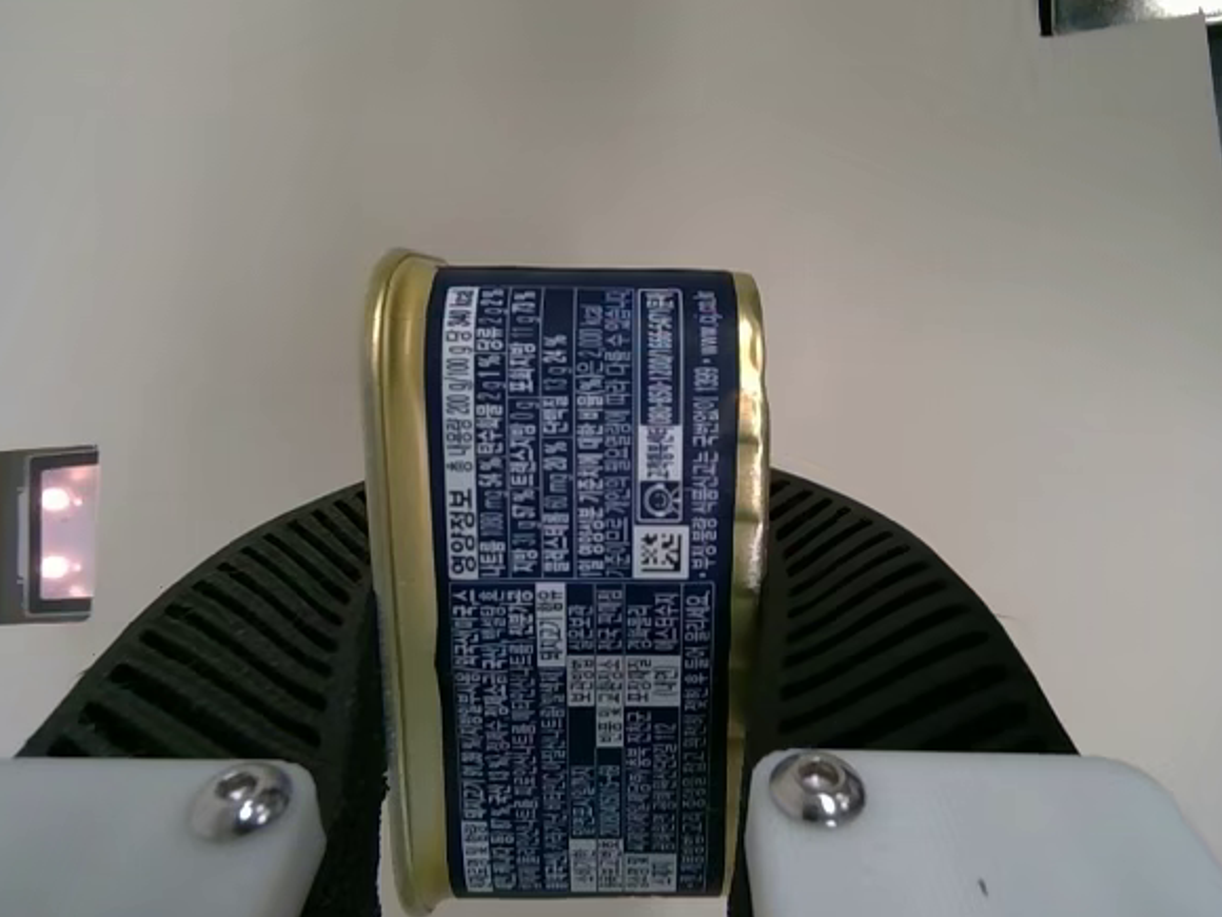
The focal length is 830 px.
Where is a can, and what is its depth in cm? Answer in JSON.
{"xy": [565, 418], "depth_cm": 9.7}
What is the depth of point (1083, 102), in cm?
23.4
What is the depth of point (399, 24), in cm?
27.1
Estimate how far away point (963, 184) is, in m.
0.237
